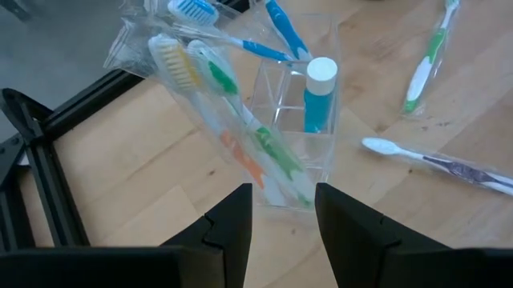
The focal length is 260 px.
- How far into the scene is the white cap, counting from the camera? Answer in centimeters. Leave out the unit.
= 19.5
- How far into the scene is the toothbrush seen at (x=421, y=76), counting from the camera? Answer in centimeters. Leave out the unit.
= 26.9
- What width must the gripper clear to close on the white cap? Answer in centimeters. Leave out the unit.
= 2.1
- Judging from the image, how far is the white cap seen at (x=321, y=69) from the toothbrush seen at (x=421, y=76)? Answer in centimeters. Leave out the unit.
= 14.4
